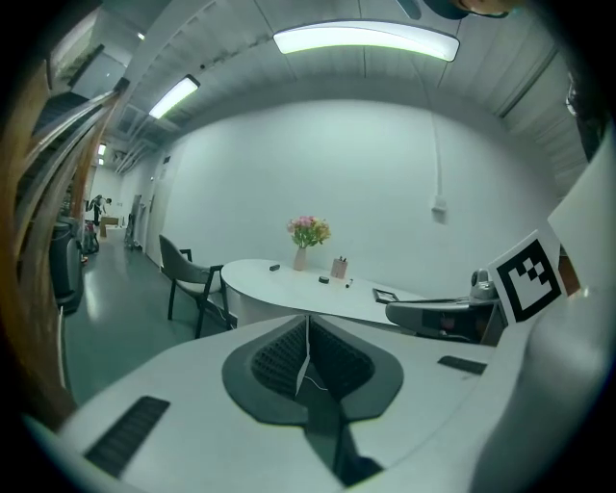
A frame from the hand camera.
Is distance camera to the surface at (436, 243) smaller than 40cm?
no
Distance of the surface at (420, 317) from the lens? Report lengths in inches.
4.9
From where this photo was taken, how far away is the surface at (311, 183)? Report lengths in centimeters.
101.5
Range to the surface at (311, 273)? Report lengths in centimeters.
79.1
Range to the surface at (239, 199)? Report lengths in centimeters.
120.7
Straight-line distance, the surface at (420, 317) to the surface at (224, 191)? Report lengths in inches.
62.5
